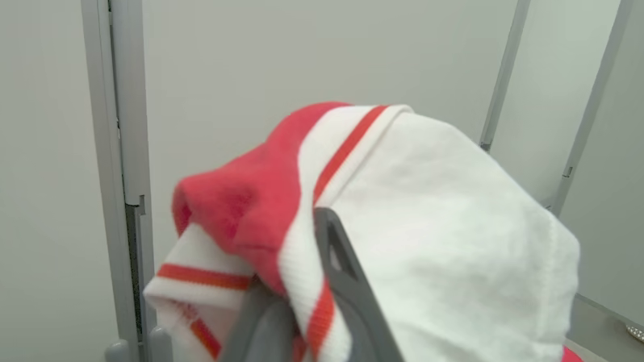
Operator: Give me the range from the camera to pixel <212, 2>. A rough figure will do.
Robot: around 578 millimeters
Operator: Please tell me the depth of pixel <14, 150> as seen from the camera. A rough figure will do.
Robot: around 472 millimeters
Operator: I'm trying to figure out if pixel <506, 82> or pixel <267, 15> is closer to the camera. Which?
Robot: pixel <267, 15>
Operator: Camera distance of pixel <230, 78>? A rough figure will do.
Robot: around 636 millimeters
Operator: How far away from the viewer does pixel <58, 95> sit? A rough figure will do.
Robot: around 487 millimeters
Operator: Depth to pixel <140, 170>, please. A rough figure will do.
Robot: around 591 millimeters
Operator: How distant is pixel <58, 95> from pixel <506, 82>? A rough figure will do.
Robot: around 1042 millimeters
